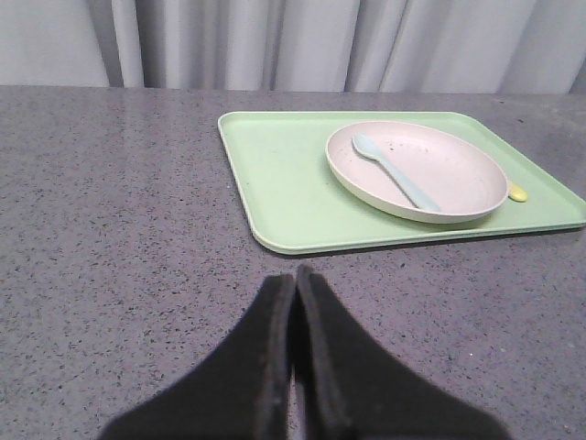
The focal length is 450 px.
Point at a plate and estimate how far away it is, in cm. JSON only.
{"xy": [461, 178], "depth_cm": 52.3}
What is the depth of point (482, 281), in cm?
39.1
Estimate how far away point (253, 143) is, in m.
0.540
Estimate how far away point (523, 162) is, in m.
0.576
